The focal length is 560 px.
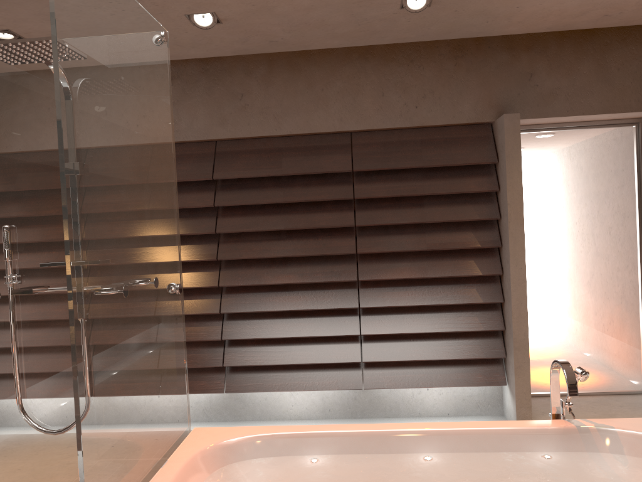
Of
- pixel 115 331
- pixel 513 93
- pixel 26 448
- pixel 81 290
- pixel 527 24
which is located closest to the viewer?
pixel 81 290

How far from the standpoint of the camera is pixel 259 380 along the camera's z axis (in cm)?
396

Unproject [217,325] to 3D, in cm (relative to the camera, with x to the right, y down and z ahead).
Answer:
(-74, 60, 398)

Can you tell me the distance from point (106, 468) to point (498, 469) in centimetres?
136

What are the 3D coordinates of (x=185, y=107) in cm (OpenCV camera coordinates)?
(-97, -95, 398)

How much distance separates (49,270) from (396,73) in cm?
257

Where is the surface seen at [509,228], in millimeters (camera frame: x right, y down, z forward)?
(1214, -83, 3584)

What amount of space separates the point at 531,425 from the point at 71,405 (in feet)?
6.40

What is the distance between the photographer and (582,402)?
3945 millimetres

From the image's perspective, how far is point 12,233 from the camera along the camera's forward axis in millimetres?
2429

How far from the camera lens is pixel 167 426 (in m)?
2.14

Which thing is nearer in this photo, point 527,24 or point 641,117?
point 527,24

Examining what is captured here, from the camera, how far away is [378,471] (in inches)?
82.1

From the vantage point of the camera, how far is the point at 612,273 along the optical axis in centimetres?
406

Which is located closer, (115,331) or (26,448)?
(115,331)

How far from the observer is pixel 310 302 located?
153 inches

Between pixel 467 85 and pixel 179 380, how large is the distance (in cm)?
275

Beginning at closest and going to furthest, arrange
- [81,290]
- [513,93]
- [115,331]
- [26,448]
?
[81,290]
[115,331]
[26,448]
[513,93]

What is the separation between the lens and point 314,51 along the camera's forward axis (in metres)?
3.89

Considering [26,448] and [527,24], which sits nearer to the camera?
[26,448]

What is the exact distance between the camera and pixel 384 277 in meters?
3.83

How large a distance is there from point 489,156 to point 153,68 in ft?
7.89

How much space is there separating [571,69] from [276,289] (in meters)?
2.52
